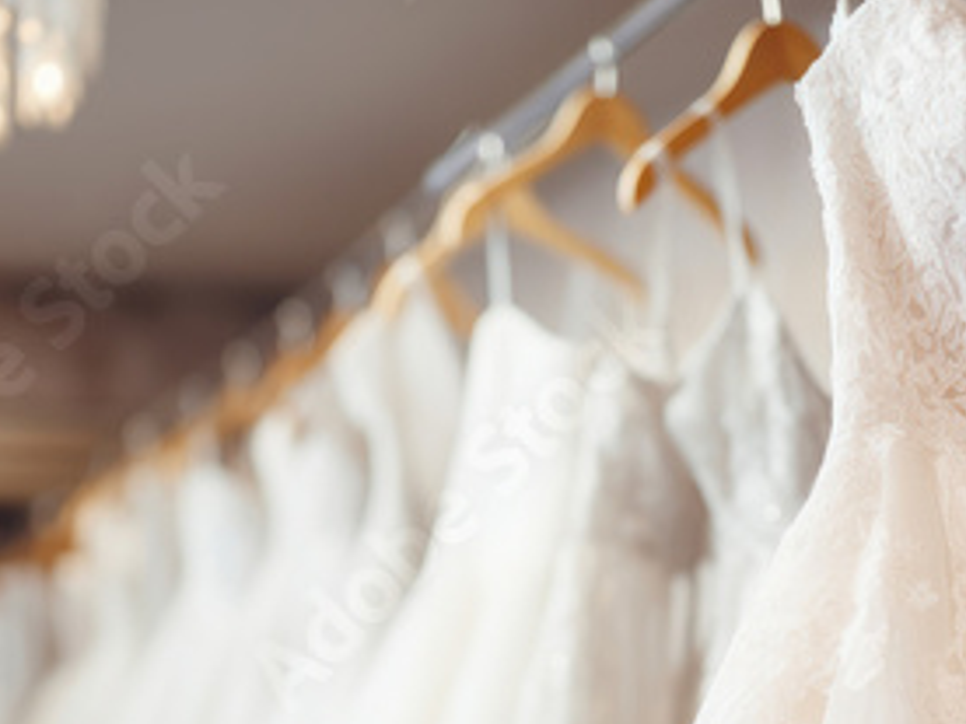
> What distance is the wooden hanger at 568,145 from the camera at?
It's roughly 2.38 m from the lens.
